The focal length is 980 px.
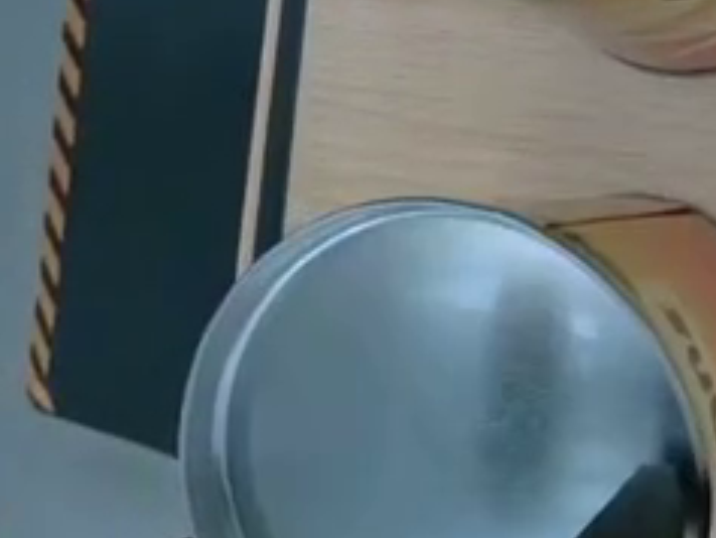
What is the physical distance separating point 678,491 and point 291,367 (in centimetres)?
5.2

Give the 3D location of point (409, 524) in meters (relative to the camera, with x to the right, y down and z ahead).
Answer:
(0.007, 0.032, 0.123)

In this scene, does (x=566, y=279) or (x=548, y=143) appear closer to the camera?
(x=566, y=279)

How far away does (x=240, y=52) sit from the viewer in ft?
0.960

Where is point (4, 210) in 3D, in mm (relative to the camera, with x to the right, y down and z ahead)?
(-459, -75, 1483)

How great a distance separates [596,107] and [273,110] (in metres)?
0.084

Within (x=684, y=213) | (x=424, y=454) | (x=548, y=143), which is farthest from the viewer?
(x=548, y=143)

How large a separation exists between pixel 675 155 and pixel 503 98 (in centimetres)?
3.9

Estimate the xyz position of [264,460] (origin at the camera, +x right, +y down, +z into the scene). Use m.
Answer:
(-0.011, 0.024, 0.129)

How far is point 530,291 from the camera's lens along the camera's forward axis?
113 millimetres

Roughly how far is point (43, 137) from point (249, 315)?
54.40 inches

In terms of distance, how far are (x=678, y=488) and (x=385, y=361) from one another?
0.040 meters

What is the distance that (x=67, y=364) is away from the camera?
54.99 inches

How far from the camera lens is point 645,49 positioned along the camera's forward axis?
0.525ft

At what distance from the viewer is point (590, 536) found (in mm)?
82

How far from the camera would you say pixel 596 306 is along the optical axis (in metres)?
0.110

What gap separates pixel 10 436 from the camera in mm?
1518

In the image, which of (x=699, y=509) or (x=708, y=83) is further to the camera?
(x=708, y=83)

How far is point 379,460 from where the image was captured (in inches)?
4.88

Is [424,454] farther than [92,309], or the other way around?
[92,309]

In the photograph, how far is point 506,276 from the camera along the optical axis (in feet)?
0.375

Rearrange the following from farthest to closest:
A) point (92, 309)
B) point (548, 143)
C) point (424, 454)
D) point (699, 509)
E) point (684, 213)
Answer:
1. point (92, 309)
2. point (548, 143)
3. point (684, 213)
4. point (424, 454)
5. point (699, 509)

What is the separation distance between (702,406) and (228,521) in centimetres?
6.2
